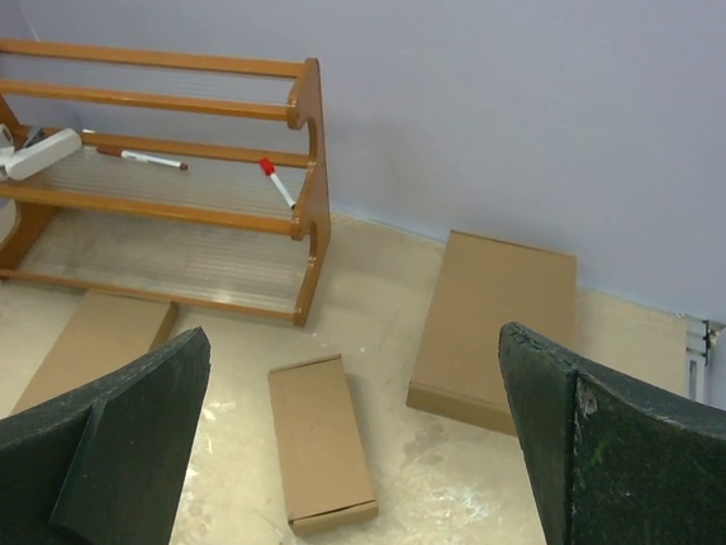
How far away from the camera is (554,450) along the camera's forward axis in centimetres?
11.0

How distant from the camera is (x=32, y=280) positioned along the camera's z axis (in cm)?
75.7

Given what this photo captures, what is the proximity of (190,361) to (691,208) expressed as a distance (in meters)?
0.673

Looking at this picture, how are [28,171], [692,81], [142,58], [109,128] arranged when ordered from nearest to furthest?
[692,81] < [142,58] < [28,171] < [109,128]

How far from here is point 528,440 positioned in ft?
0.416

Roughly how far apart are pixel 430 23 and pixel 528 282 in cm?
35.1

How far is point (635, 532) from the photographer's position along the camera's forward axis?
0.078m

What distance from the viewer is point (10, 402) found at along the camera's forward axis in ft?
2.042

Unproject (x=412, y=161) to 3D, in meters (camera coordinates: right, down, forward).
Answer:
(0.073, -0.163, 0.735)

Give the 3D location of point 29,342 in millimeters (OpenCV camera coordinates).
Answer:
(-471, 99, 689)

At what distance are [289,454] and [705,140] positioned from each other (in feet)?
1.903

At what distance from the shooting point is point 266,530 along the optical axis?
0.542m

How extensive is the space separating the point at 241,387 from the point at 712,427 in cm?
63.0

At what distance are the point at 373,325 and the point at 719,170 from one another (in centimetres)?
46.0

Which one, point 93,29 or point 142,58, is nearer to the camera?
point 142,58

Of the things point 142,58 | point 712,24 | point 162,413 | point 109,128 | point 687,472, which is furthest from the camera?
point 109,128

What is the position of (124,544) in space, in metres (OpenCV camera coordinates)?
(-0.045, 0.052, 0.092)

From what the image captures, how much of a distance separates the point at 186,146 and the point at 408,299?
0.388 metres

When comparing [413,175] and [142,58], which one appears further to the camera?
[413,175]

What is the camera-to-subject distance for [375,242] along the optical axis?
0.805 meters

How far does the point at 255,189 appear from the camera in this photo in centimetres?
66.5

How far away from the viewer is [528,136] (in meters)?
0.637
